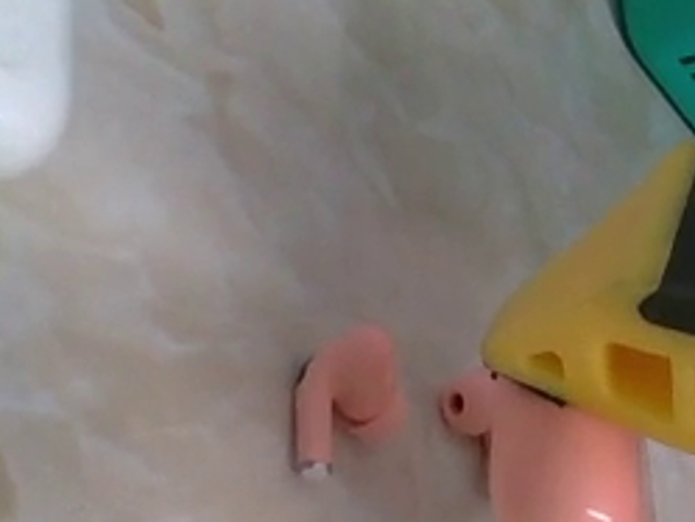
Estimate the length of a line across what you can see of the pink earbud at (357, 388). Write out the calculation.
Actual size ≈ 2.3 cm
Edge pixels: (295, 428), (395, 366)
Size in the image = √((395 − 295)² + (428 − 366)²) = 118 px
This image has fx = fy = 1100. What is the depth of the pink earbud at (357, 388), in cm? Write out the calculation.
Depth = focal length × actual size / size in the image = 1100 × 2.3 / 118 = 21.4 cm
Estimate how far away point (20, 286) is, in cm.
15.9
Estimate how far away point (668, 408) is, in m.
0.138
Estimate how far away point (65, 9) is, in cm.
15.3
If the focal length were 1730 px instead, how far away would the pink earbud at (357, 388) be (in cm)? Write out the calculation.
Depth = focal length × actual size / size in the image = 1730 × 2.3 / 118 = 33.7 cm
